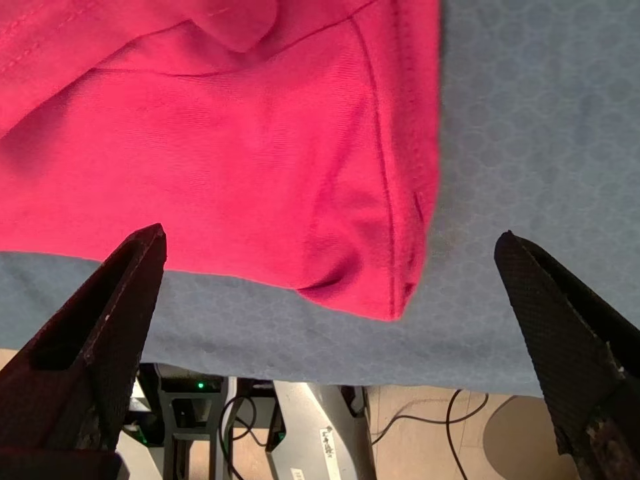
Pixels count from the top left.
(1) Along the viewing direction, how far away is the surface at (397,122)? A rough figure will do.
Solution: 12 centimeters.
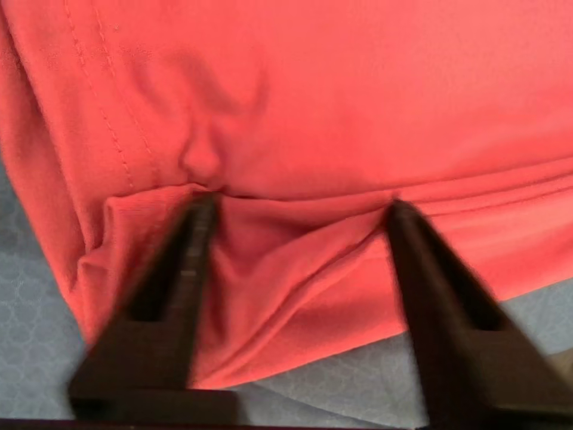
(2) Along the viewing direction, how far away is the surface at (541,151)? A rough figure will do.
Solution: 16 centimeters.
